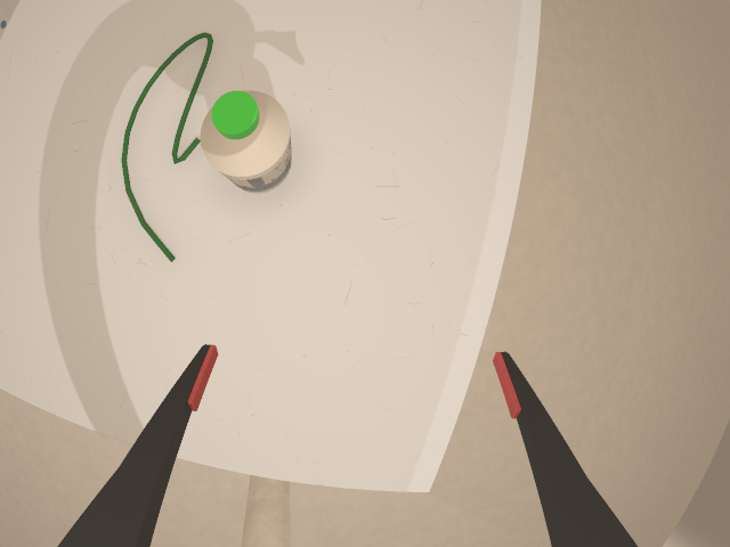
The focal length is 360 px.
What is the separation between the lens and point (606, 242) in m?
1.558

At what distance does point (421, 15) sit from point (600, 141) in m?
1.638

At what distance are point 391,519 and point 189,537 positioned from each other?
101.6 centimetres

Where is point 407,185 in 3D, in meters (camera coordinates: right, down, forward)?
(0.046, -0.095, 0.383)

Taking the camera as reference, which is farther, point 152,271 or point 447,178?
point 447,178

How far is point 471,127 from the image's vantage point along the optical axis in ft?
1.280

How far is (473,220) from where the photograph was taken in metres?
0.402

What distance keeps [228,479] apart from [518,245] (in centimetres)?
160.8

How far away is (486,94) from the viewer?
39.0cm

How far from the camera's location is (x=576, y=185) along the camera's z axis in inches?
58.66

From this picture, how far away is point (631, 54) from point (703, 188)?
1.080 meters

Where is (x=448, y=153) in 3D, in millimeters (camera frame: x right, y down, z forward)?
(94, -136, 388)

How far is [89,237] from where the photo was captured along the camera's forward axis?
32.3 cm

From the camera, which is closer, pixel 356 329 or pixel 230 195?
pixel 230 195

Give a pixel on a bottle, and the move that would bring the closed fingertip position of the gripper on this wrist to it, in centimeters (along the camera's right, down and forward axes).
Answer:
(248, 140), offset (-7.5, -11.5, 11.3)

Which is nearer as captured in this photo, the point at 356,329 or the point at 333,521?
the point at 356,329

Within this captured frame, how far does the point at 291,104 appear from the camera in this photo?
35.2 cm

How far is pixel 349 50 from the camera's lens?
1.166 ft
